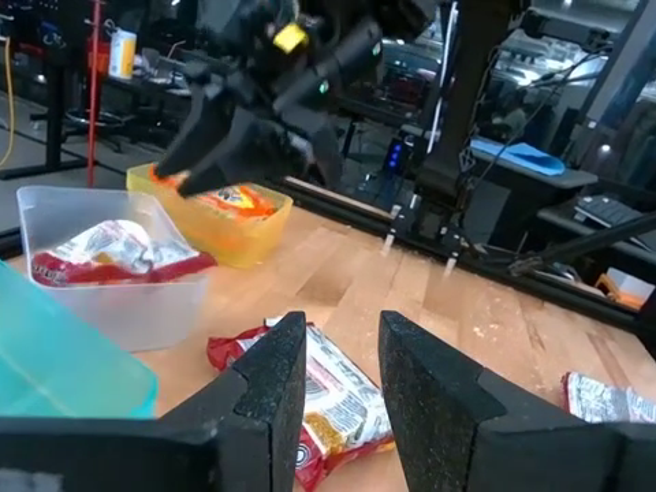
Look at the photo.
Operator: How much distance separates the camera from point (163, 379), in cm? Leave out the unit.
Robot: 32.7
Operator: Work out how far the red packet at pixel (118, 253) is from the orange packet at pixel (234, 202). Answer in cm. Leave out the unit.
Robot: 18.6
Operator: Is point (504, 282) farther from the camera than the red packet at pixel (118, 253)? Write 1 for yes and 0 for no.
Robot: 1
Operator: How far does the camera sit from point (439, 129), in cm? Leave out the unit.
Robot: 67.5
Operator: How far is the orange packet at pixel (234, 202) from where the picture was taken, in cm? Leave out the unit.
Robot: 50.4
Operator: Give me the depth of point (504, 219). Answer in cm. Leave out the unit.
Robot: 119.6
